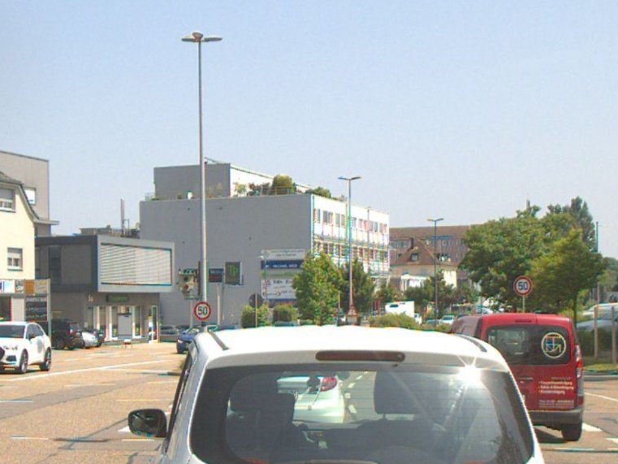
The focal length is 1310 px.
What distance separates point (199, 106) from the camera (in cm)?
4207

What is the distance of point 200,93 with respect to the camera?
42292 millimetres

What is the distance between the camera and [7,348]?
4009 cm

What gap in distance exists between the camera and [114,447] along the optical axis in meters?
16.7

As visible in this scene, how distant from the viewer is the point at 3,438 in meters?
17.6

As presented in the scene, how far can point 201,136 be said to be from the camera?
1660 inches
